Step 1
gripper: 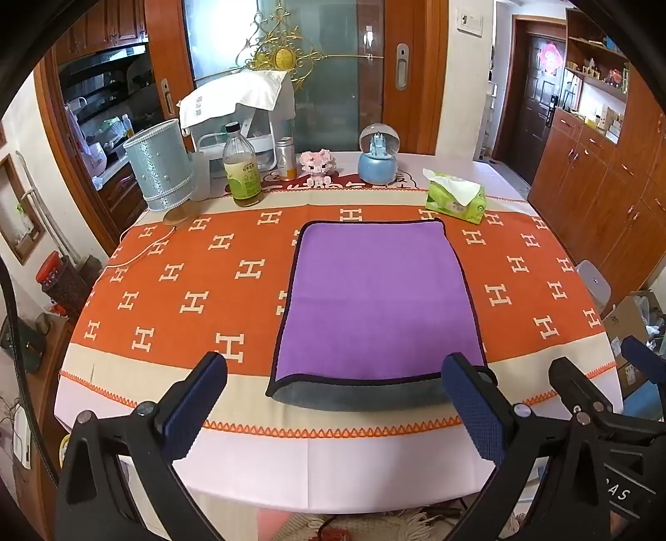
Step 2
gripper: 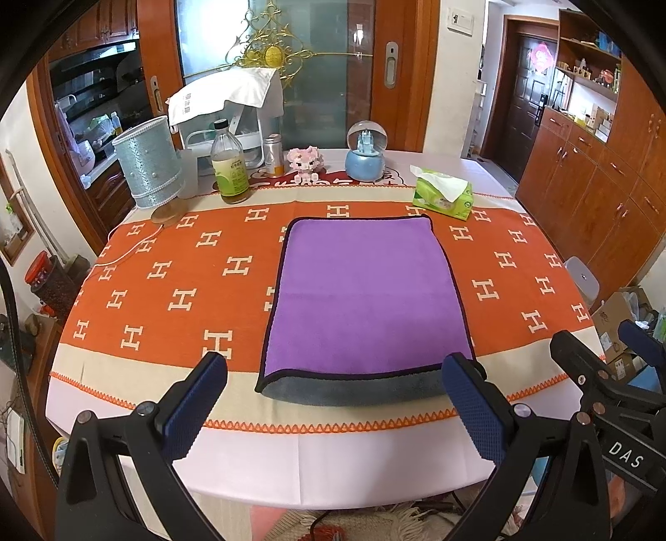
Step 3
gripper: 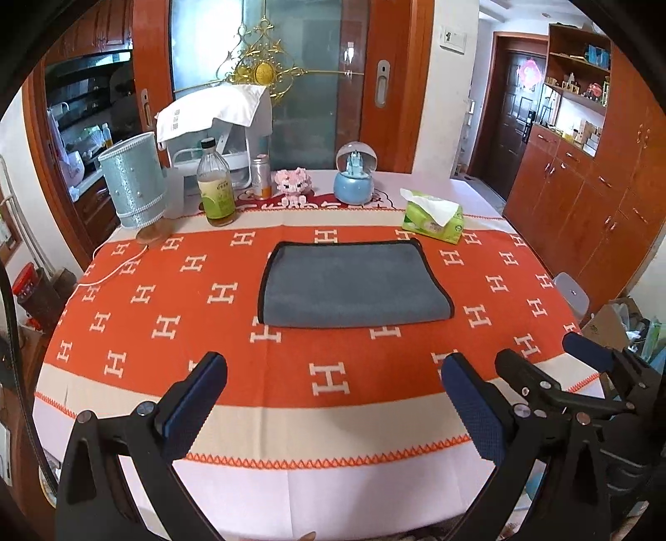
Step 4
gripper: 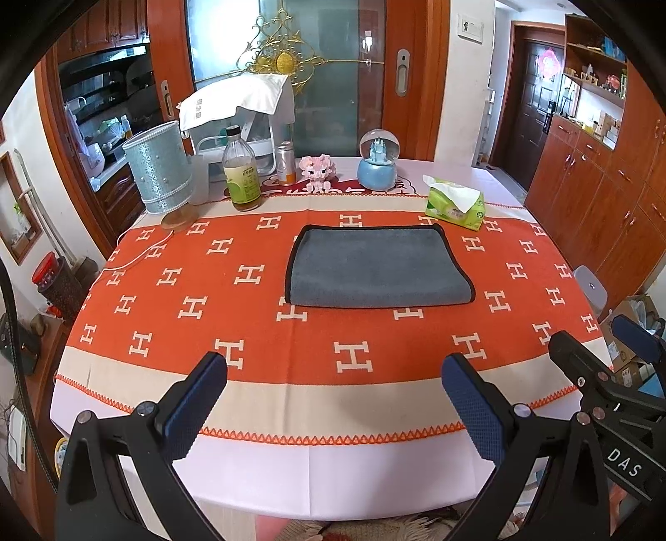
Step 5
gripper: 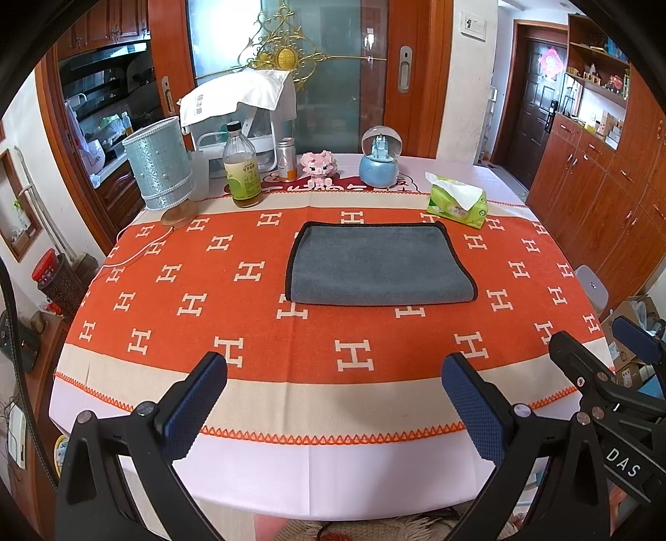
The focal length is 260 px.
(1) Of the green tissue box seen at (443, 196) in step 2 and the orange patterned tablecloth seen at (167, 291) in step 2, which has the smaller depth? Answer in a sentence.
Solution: Looking at the green tissue box seen at (443, 196) in step 2 and the orange patterned tablecloth seen at (167, 291) in step 2, the camera sits closer to the orange patterned tablecloth.
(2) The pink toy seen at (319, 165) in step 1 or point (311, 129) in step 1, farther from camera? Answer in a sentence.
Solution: Of the pink toy seen at (319, 165) in step 1 and point (311, 129) in step 1, the camera is farther from point (311, 129) in step 1.
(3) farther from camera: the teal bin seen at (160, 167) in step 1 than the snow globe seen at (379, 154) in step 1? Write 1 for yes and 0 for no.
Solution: 0
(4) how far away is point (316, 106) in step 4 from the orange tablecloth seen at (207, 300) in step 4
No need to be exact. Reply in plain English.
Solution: Straight-line distance, the orange tablecloth seen at (207, 300) in step 4 to point (316, 106) in step 4: 686 mm.
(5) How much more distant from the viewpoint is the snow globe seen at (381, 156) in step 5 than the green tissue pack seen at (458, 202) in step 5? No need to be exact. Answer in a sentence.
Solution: The depth of the snow globe seen at (381, 156) in step 5 minus the depth of the green tissue pack seen at (458, 202) in step 5 comes out to 105 mm.
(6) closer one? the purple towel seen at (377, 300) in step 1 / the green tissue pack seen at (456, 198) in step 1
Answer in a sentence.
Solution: Of the purple towel seen at (377, 300) in step 1 and the green tissue pack seen at (456, 198) in step 1, the shallower in depth is the purple towel.
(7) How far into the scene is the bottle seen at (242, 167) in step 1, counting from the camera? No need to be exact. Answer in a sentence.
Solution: The depth of the bottle seen at (242, 167) in step 1 is 485 mm.
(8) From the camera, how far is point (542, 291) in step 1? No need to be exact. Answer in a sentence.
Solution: The estimated depth of point (542, 291) in step 1 from the camera is 378 mm.
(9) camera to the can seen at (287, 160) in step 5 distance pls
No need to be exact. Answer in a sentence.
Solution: The can seen at (287, 160) in step 5 lies at roughly 592 mm from the camera.
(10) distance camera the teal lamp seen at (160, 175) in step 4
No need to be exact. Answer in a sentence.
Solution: The camera sees the teal lamp seen at (160, 175) in step 4 at a depth of 406 mm.
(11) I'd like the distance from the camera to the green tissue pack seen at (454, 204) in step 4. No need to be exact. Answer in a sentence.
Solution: The green tissue pack seen at (454, 204) in step 4 lies at roughly 479 mm from the camera.
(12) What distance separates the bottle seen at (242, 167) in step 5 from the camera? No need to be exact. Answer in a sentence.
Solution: From where the picture was taken, the bottle seen at (242, 167) in step 5 is about 477 mm away.
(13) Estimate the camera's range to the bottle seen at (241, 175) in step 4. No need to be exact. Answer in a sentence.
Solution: The bottle seen at (241, 175) in step 4 lies at roughly 490 mm from the camera.
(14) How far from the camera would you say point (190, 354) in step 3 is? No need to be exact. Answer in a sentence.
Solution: Point (190, 354) in step 3 appears at a camera distance of 324 mm.
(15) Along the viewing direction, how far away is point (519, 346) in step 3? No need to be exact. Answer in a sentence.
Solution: Relative to the camera, point (519, 346) in step 3 sits at a depth of 346 mm.
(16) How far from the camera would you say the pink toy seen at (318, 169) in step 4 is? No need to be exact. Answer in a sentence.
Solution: From the lens, the pink toy seen at (318, 169) in step 4 is about 583 mm away.
